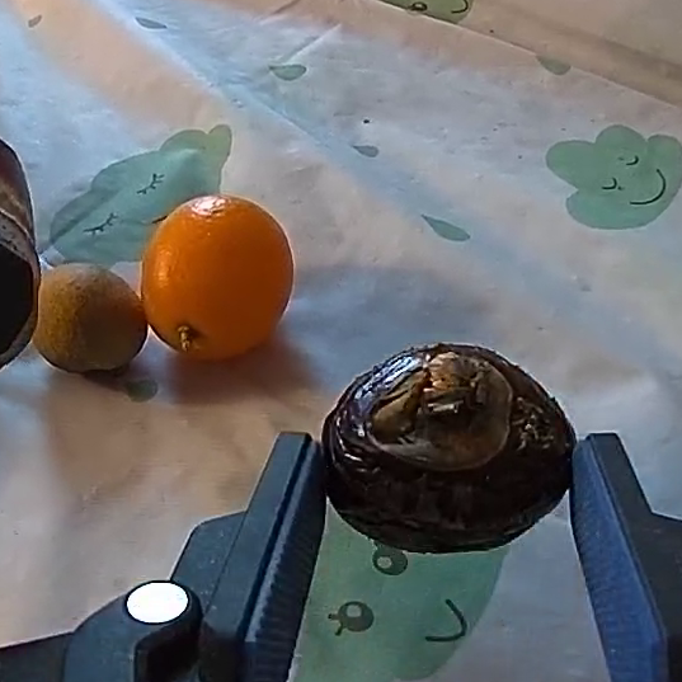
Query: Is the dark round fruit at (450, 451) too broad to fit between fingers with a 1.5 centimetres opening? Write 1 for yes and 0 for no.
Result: 1
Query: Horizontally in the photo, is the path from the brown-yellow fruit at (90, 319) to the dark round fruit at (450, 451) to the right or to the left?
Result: right
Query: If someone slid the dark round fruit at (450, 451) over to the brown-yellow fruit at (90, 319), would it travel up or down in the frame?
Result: up
